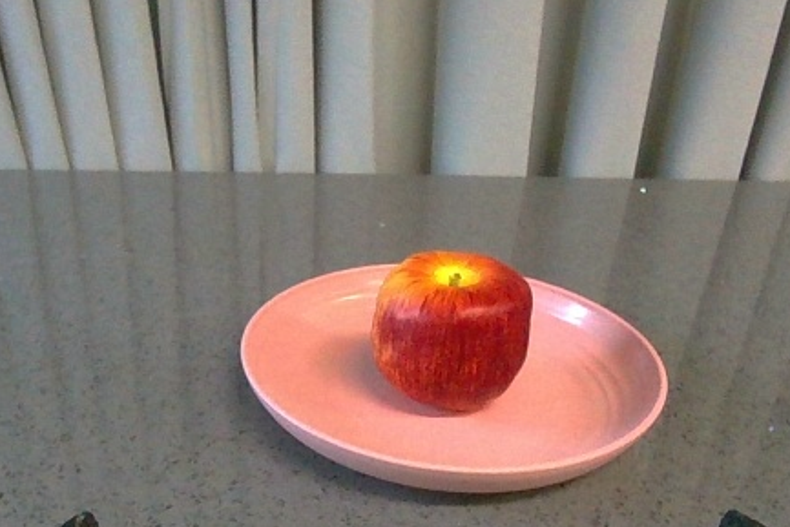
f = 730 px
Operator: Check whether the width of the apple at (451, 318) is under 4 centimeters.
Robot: no
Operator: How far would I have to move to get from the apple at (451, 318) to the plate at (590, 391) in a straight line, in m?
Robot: 0.097 meters
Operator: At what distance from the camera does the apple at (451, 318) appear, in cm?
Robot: 29.8 centimeters
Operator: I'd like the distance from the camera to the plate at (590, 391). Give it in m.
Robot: 0.350 meters
